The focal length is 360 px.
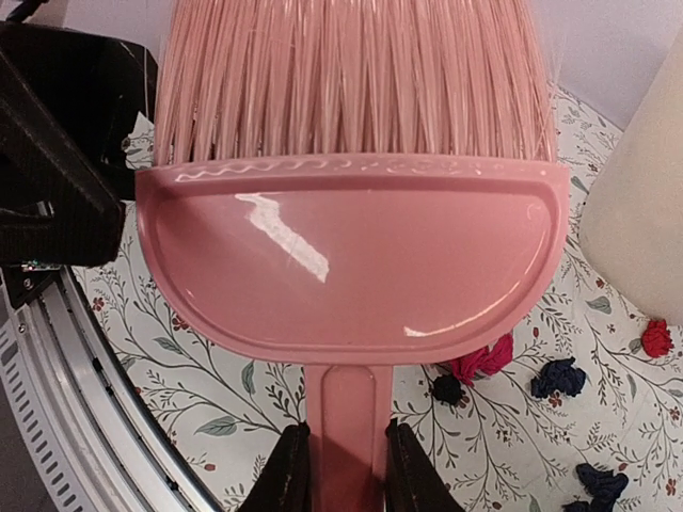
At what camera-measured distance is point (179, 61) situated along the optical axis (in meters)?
0.092

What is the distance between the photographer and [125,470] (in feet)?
0.701

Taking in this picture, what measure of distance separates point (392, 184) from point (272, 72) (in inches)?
1.80

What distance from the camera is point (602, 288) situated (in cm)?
30.5

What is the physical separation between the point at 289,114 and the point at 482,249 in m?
0.060

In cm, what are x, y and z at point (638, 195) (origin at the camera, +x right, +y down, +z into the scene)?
(24.4, -4.8, 22.9)

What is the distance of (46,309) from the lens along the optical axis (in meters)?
0.278

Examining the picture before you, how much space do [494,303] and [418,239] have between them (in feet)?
0.082

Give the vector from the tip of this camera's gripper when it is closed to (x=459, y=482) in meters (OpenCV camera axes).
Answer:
(0.084, 0.116, 0.129)

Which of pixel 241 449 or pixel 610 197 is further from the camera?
pixel 610 197

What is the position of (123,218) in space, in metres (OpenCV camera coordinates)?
(-0.046, -0.008, 0.067)

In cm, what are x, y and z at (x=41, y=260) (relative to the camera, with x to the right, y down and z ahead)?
(-7.4, 0.2, 6.8)

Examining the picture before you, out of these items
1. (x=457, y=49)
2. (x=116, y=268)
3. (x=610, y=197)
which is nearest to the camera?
(x=457, y=49)

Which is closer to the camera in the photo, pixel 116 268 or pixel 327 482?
pixel 327 482

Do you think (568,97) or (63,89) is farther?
(568,97)

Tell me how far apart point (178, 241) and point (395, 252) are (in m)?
0.057

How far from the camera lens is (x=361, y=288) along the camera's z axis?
8.6 cm

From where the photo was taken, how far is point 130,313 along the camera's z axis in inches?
11.10

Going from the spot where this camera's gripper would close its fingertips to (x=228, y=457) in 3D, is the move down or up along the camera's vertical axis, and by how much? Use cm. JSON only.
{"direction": "down", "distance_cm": 9.6}

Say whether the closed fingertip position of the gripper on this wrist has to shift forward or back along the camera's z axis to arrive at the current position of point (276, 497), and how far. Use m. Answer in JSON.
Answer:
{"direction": "back", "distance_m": 0.034}

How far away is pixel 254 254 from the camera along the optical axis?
89 millimetres

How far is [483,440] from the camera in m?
0.239

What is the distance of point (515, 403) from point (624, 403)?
122 mm

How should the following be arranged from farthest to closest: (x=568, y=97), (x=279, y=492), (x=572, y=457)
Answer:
(x=568, y=97), (x=572, y=457), (x=279, y=492)

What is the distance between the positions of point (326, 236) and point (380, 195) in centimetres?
1.6

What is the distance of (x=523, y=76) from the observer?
0.084 metres

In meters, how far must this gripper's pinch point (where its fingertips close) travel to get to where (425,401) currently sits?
0.183
